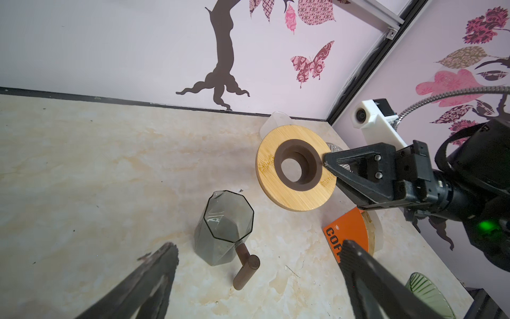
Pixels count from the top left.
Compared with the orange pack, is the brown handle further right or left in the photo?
left
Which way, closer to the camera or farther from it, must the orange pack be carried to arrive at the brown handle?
closer
